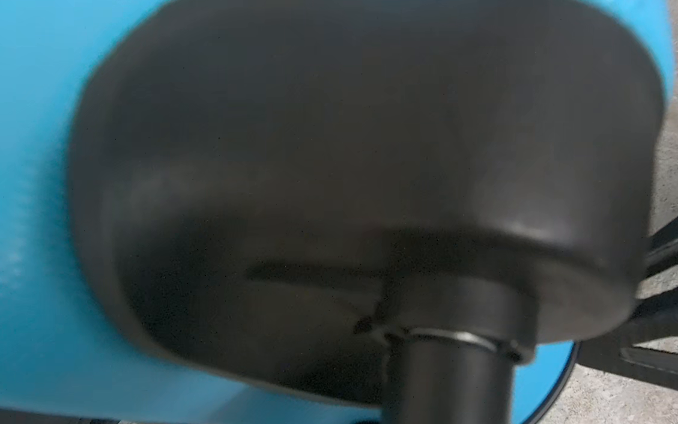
Which is closer: the spot at pixel column 37, row 187, the spot at pixel column 676, row 113? Return JSON.
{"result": "spot at pixel column 37, row 187"}
Which lies at a shorter distance from the camera: the spot at pixel column 86, row 0 or the spot at pixel column 605, row 415? Return JSON.
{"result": "spot at pixel column 86, row 0"}
Quick one: how much further out is the spot at pixel column 677, row 36 than the spot at pixel column 105, row 47 (millimeters)? Return JSON.
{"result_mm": 220}
The spot at pixel column 91, row 38: more than 130 mm from the lens or not? Return JSON.
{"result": false}
how far between the spot at pixel column 91, row 38 and the spot at pixel column 37, row 187
Answer in millimeters. Return JSON.
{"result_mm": 21}
How long would a straight line from the spot at pixel column 677, row 36 to the spot at pixel column 105, row 47 be (millimeters)? Return JSON.
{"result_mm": 377}
